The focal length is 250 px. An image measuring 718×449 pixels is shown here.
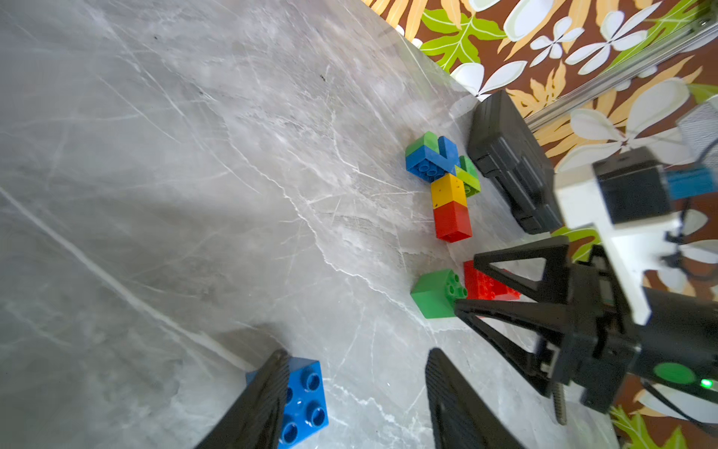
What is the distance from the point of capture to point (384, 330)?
0.755ft

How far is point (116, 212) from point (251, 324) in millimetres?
98

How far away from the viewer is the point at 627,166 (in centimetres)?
13.6

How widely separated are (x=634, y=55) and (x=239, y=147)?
870 millimetres

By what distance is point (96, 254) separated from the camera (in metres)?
0.132

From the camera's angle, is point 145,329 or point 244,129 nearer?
point 145,329

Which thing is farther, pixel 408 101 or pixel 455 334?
pixel 408 101

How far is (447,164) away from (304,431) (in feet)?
1.002

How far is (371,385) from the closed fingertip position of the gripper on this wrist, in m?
0.134

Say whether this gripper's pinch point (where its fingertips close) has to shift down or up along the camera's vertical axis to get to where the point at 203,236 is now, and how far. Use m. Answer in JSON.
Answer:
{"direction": "up", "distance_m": 0.042}

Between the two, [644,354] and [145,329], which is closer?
[145,329]

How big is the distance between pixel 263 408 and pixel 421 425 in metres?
0.213

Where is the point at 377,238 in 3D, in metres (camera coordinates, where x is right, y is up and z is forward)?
(0.021, -0.015, 0.260)

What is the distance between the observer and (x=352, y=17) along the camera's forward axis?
1.194ft

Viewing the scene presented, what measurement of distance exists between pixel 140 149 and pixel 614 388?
32.5 cm

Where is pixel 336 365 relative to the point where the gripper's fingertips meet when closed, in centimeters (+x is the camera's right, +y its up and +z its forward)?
(-1.6, -5.2, 9.7)

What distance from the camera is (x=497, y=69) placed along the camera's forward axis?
0.582 meters

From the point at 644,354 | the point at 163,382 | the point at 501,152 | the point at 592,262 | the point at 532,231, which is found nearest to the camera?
the point at 163,382

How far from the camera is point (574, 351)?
0.507ft

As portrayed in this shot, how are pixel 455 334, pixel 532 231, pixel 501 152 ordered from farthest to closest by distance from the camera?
1. pixel 532 231
2. pixel 501 152
3. pixel 455 334

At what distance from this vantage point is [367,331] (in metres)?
0.219

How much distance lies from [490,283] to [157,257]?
1.132ft

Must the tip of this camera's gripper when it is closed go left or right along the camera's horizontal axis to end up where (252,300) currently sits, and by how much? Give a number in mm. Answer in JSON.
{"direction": "left", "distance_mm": 71}

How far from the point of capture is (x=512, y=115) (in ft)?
1.631

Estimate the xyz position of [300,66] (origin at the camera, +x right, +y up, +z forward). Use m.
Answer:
(-0.060, 0.153, 0.265)

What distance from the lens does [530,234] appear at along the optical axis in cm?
51.7

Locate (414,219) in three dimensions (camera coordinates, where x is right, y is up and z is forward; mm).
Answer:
(70, 3, 308)
